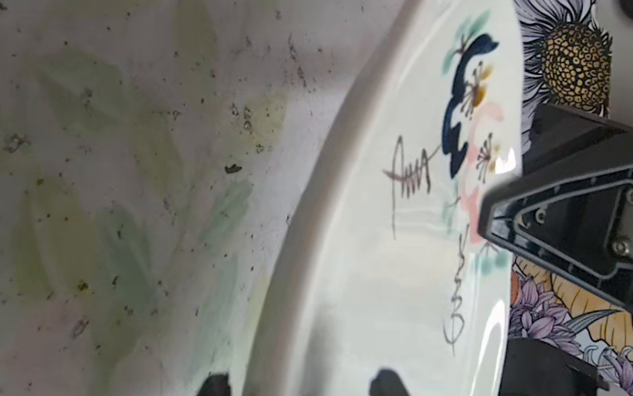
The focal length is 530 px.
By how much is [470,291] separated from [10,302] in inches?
5.80

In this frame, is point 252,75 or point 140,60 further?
point 252,75

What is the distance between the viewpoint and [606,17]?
22.6 centimetres

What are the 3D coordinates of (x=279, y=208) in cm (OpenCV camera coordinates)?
(-2.0, 0.3, 28.4)

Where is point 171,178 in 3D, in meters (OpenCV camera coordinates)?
(-0.056, -0.008, 0.206)

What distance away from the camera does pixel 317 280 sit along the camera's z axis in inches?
3.10

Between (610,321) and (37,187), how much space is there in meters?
0.73

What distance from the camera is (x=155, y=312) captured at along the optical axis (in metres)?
0.21

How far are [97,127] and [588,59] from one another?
25.53 inches

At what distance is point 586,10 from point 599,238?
0.52 metres

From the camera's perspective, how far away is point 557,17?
2.161 feet

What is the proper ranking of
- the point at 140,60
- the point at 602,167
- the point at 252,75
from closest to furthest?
1. the point at 140,60
2. the point at 602,167
3. the point at 252,75

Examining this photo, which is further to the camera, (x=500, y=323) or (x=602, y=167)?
(x=500, y=323)

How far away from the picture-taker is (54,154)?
15.9 centimetres

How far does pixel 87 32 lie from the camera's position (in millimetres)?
161

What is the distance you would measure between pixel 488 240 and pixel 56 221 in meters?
0.15

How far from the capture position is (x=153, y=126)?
0.19 m

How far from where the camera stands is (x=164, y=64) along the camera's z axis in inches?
7.60

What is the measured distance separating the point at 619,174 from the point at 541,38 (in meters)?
0.52

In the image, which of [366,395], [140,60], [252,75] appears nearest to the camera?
[366,395]

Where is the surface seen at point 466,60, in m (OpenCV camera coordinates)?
(0.040, -0.036, 0.143)

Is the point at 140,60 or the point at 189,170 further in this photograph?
the point at 189,170

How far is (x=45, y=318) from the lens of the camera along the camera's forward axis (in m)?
0.17
